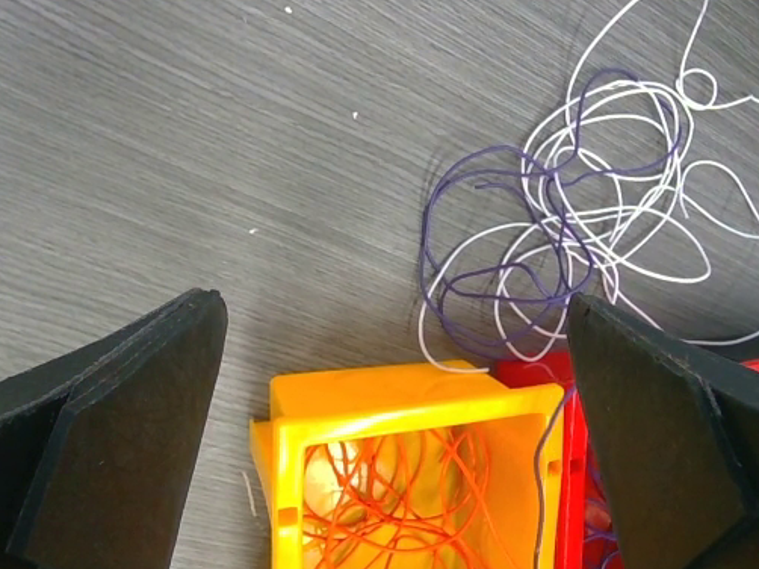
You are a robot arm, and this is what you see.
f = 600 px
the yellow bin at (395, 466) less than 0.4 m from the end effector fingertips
yes
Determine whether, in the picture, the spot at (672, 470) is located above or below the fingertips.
below
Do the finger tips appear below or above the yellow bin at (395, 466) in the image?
above
